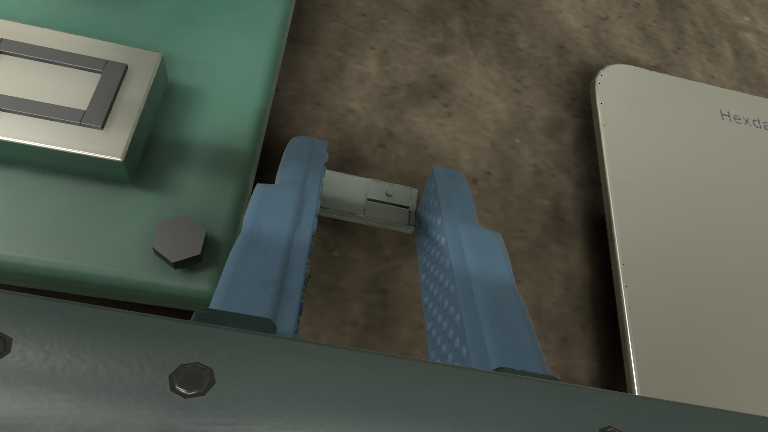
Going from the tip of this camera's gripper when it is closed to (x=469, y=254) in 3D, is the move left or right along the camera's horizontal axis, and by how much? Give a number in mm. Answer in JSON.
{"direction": "right", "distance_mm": 22}

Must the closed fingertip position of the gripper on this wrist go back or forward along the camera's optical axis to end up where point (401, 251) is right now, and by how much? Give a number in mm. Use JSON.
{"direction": "forward", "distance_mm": 52}

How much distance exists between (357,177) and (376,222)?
0.01 metres

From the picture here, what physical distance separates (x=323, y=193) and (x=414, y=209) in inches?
1.07

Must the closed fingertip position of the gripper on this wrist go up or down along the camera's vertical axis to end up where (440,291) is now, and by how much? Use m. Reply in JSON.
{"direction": "down", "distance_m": 0.026}

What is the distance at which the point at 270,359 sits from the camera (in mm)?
62

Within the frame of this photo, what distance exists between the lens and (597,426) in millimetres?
66

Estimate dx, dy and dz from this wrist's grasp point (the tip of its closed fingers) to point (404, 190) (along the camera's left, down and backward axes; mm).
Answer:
(-9, 2, -8)

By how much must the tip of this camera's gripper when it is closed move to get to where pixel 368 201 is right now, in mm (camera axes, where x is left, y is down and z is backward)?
(1, 5, -4)

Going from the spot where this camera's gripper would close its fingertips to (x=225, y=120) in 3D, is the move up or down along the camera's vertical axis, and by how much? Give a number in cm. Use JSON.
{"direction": "up", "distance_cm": 2.4}

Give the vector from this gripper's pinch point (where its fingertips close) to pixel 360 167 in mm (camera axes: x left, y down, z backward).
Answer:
(6, -10, -65)

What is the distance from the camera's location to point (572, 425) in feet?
0.21

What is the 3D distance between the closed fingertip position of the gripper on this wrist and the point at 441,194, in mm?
25

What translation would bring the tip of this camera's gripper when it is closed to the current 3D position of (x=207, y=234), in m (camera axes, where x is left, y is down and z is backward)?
(0.053, 0.015, -0.016)

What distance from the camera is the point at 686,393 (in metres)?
0.18

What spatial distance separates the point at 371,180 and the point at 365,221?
13 millimetres

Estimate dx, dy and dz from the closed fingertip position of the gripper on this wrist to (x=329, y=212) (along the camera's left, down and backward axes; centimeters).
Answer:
(1.2, 0.8, 0.1)

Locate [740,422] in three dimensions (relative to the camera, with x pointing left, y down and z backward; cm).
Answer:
(-4.9, 2.8, -7.3)

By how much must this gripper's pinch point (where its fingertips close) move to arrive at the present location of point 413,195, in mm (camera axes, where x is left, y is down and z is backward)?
(-12, 3, -7)

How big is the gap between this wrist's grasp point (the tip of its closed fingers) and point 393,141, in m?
0.08
